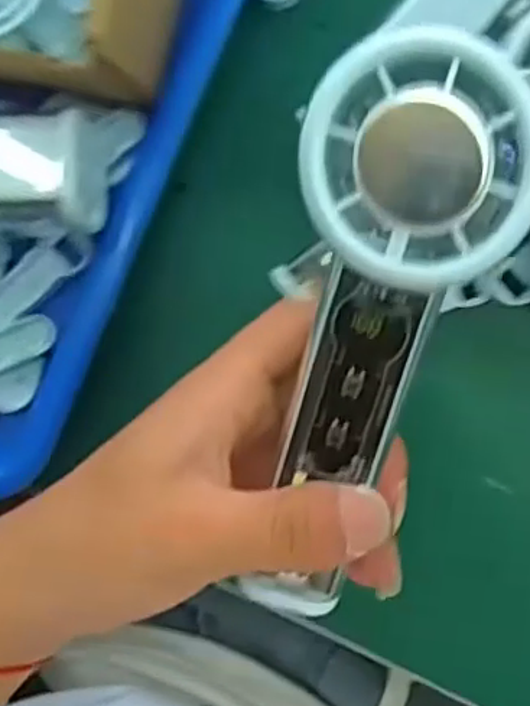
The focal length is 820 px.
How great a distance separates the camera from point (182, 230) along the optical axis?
0.35 meters

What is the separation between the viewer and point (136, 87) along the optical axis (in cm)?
30.5

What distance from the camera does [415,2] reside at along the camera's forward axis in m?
0.31

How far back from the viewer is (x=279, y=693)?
1.258 feet

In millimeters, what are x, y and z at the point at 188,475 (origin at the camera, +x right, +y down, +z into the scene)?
(-19, 34, 223)

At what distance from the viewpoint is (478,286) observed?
326mm

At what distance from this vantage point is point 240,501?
214mm

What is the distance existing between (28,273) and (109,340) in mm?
46

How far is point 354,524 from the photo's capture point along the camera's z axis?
0.684 feet

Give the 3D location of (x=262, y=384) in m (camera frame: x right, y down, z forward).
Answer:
(0.000, 0.010, 0.237)

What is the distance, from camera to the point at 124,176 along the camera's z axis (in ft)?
1.08

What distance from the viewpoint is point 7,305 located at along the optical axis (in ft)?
1.12

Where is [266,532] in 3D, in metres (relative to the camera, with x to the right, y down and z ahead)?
(0.001, 0.047, 0.210)
